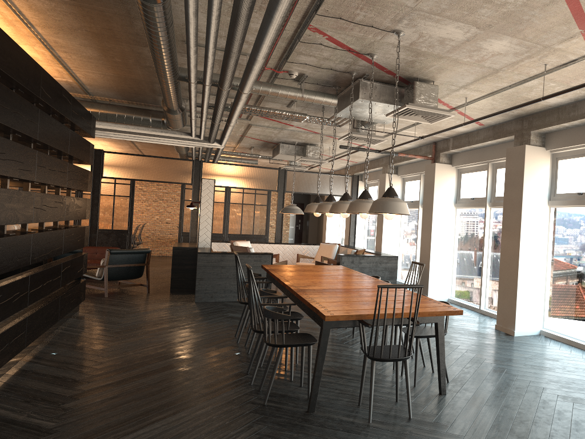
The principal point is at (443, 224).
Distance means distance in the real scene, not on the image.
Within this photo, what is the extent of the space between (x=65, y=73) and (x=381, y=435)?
5.97 m

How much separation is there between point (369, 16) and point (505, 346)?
4.13 meters

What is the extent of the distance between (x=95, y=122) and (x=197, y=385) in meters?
4.85

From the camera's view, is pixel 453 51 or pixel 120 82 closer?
pixel 453 51

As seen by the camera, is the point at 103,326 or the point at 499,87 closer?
the point at 499,87

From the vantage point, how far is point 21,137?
4294mm

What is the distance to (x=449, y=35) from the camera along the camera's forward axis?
4.04m

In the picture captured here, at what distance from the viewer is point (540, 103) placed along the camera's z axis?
6.03 metres

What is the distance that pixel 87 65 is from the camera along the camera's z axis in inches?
216

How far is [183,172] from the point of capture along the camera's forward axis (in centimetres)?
1134

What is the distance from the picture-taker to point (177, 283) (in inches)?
343

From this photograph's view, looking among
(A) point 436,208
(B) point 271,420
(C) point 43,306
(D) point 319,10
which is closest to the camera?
(B) point 271,420

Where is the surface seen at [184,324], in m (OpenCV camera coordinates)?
(-3.39, 1.31, 6.24)

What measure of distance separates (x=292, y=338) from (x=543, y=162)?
4276mm

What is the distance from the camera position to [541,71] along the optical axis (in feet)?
15.8

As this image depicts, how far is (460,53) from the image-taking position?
4449mm

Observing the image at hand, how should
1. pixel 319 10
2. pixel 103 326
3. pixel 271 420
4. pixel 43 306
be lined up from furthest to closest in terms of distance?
pixel 103 326
pixel 43 306
pixel 319 10
pixel 271 420

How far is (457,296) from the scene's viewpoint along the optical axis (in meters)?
9.16

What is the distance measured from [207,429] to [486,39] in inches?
145

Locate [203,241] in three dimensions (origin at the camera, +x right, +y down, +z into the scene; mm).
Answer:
(-4482, 321, 8872)

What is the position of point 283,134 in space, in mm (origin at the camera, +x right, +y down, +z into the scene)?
(-3148, -1770, 9325)

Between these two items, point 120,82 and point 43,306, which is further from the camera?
point 120,82

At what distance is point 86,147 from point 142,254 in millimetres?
2611
